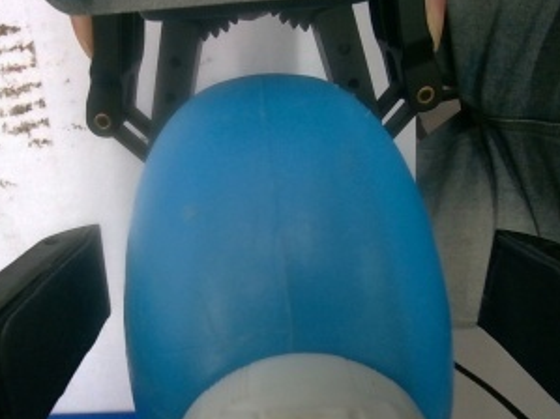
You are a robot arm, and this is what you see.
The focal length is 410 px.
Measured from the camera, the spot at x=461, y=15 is 35 centimeters away.
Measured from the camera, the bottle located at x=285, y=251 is 7 centimeters away.
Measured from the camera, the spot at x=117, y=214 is 25 centimeters away.
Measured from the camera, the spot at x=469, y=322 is 41 centimeters away.
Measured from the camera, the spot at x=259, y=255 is 7 centimeters away.
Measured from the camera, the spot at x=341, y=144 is 7 centimeters away.
